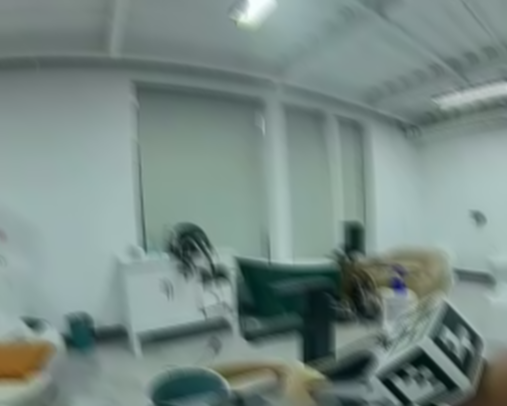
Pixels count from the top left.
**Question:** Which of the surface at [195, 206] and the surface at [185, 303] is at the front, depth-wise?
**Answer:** the surface at [185, 303]

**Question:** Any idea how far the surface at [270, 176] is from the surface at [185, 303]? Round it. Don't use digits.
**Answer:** one hundred eighty-four centimetres

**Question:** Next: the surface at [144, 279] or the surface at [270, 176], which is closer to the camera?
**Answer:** the surface at [144, 279]

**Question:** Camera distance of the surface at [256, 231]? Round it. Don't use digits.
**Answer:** three hundred thirty-nine centimetres

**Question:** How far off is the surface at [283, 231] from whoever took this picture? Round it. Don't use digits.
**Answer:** three hundred forty-one centimetres

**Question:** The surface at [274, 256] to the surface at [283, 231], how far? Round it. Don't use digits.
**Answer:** thirty-four centimetres

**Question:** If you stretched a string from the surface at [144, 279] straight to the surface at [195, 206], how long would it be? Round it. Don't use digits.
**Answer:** one hundred ten centimetres

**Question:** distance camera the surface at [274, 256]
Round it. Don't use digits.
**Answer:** three hundred thirty-eight centimetres

